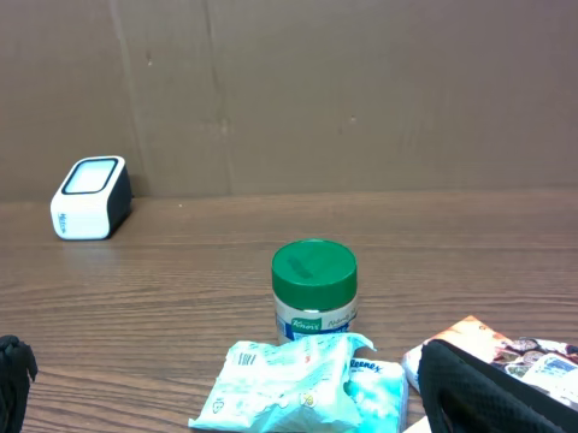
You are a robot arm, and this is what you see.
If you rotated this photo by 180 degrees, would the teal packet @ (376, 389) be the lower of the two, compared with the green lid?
no
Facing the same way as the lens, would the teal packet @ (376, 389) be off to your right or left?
right
